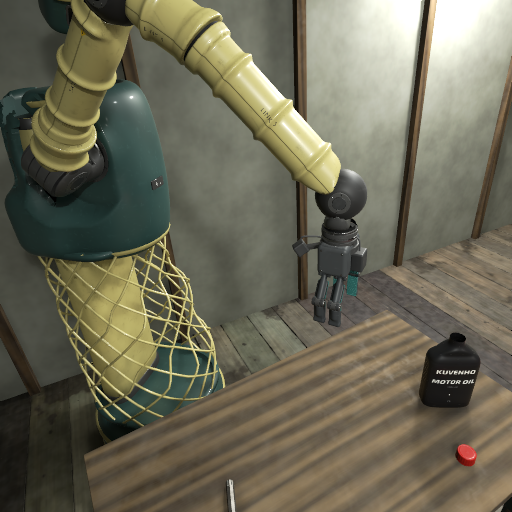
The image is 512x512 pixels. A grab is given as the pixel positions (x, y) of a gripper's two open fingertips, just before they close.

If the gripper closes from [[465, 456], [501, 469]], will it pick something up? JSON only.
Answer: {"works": false, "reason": "finger_hits_object"}

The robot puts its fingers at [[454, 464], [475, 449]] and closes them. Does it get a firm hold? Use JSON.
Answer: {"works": true}

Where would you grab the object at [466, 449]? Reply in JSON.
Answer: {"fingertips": [[450, 449], [481, 465]]}

